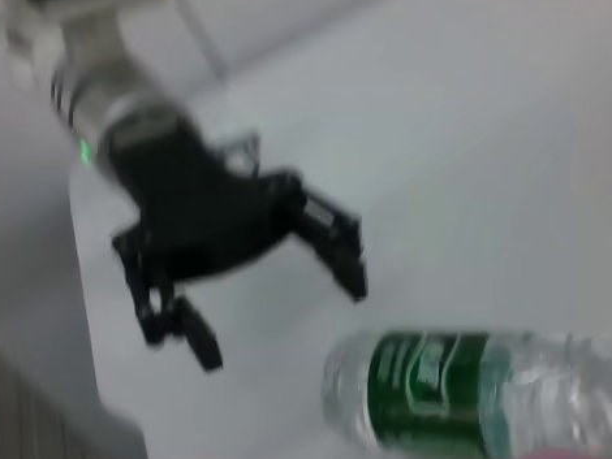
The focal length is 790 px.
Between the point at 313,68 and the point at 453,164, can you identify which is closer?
the point at 453,164

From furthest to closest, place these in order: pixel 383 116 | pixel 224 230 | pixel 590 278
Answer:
pixel 383 116, pixel 590 278, pixel 224 230

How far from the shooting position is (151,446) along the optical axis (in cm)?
45.1

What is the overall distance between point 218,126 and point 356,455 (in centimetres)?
40.1

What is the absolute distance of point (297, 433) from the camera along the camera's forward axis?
1.361 feet

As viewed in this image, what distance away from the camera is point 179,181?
37.9 centimetres

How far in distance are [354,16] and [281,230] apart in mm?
466

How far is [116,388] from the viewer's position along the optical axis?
1.650ft

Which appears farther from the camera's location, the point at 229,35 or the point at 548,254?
the point at 229,35

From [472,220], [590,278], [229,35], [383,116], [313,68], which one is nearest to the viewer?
[590,278]

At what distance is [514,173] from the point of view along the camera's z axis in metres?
0.506

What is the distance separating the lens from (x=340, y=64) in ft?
2.344

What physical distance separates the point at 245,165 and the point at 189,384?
224mm

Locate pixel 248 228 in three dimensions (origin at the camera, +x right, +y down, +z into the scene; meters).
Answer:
(-0.026, -0.001, 0.351)

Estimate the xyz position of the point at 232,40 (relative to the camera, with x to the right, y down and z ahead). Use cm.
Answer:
(-7.9, -20.3, 86.3)

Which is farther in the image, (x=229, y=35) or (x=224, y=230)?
(x=229, y=35)

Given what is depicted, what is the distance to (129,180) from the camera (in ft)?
1.275

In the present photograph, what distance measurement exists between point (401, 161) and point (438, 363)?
0.240 m

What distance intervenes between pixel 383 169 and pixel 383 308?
14.0cm

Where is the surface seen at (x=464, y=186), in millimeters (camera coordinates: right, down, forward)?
(104, -28, 516)

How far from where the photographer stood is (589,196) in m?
0.463

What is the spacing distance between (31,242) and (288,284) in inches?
19.87

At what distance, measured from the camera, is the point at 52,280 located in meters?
0.950
